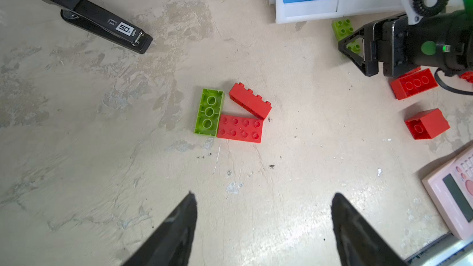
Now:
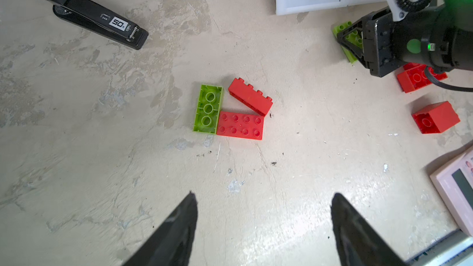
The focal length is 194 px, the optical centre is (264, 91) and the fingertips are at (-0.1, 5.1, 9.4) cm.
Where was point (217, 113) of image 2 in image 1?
[218, 116]
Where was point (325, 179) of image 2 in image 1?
[321, 182]
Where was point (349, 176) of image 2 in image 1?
[345, 179]
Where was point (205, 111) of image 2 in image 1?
[206, 114]
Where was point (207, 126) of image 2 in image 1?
[207, 128]
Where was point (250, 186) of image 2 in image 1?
[248, 188]
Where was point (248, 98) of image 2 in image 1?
[248, 102]
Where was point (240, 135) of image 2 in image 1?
[240, 138]
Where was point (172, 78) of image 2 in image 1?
[174, 82]
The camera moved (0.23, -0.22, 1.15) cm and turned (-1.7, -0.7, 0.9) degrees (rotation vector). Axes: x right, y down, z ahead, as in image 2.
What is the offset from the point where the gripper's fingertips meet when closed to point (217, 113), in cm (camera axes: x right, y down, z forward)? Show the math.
Same point in image 1: (218, 116)
Lens distortion: small
Corrected for the turn = (218, 116) rotated by (1.7, 0.7, -0.9) degrees = (221, 111)
Disparity in x = 221 - 217 = 4 px, too small to triangulate
Estimated depth ≈ 26.8 cm
Right of the camera ≈ -6.4 cm
Down from the camera ≈ 2.9 cm
From the fingertips = (right, down, depth) - fingertips = (-6.4, 2.9, 26.8) - (-0.1, 5.1, 9.4) = (-6.3, -2.2, 17.4) cm
Would closing now pinch that exact spot? no
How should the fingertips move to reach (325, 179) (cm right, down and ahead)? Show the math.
Same point in image 1: (321, 182)
Lens distortion: small
Corrected for the turn = (321, 182) rotated by (1.7, 0.7, -0.9) degrees = (324, 174)
Disparity in y = 174 - 179 = -5 px, too small to triangulate
Estimated depth ≈ 28.0 cm
Right of the camera ≈ 8.9 cm
Down from the camera ≈ 12.0 cm
From the fingertips = (right, down, depth) - fingertips = (8.9, 12.0, 28.0) - (-0.1, 5.1, 9.4) = (9.0, 6.9, 18.6) cm
Would closing now pinch that exact spot? no
